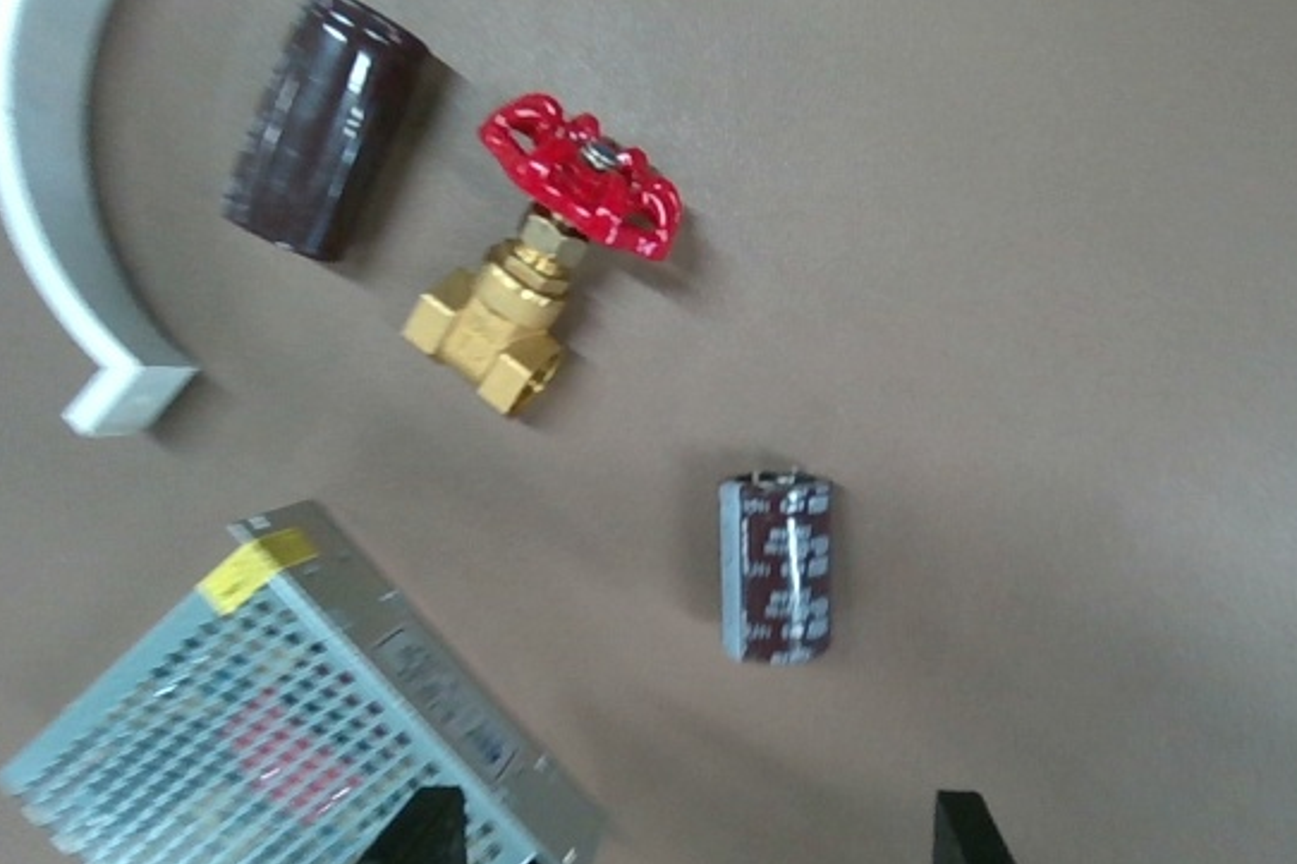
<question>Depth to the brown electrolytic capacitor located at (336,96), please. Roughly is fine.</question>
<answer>23 cm.</answer>
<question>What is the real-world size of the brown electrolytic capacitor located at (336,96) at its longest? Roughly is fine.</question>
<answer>6 cm.</answer>
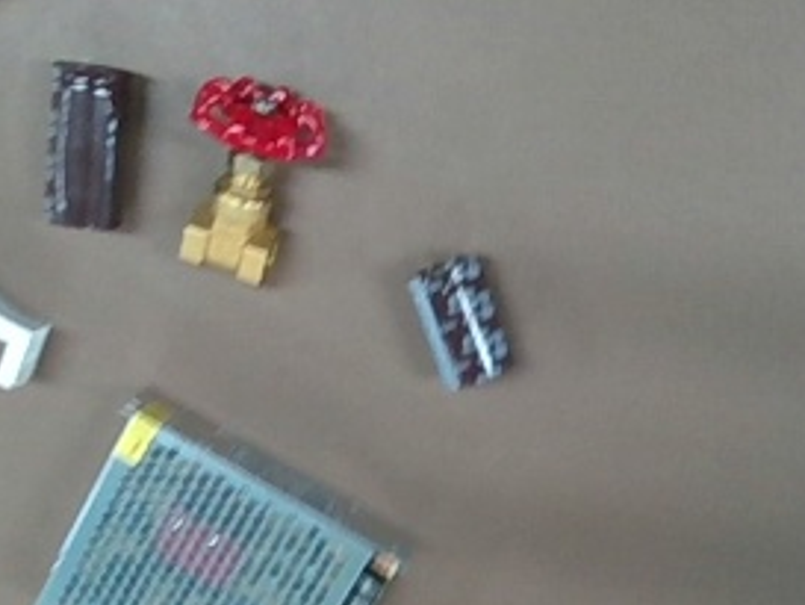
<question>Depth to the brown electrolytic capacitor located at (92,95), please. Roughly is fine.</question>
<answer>43 cm.</answer>
